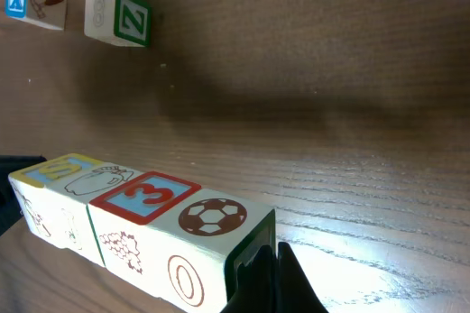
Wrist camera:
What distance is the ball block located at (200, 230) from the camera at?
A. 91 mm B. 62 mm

A

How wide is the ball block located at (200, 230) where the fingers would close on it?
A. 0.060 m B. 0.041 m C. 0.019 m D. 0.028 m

B

